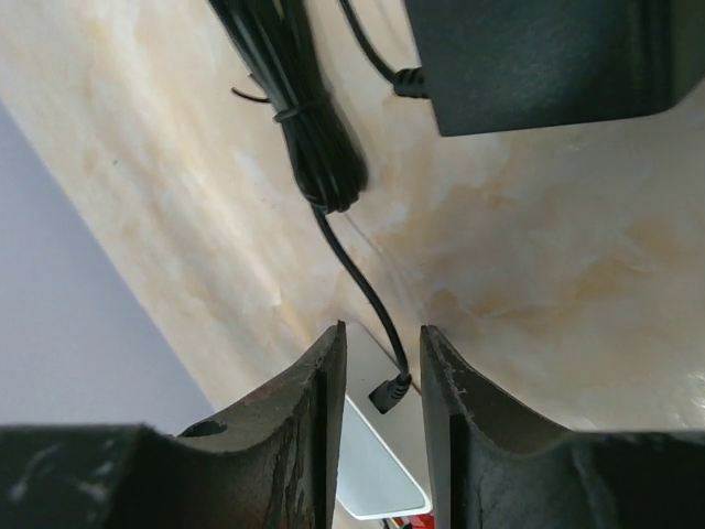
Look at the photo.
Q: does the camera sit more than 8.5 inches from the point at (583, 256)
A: No
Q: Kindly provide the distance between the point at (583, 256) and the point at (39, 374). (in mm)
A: Roughly 556 millimeters in a straight line.
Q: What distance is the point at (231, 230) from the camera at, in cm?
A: It's about 22.5 centimeters away.
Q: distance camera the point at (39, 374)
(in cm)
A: Around 50.3 centimeters.
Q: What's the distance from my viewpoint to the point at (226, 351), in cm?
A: Depth: 34.9 centimeters.
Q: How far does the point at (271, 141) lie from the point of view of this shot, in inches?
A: 6.3 inches from the camera.
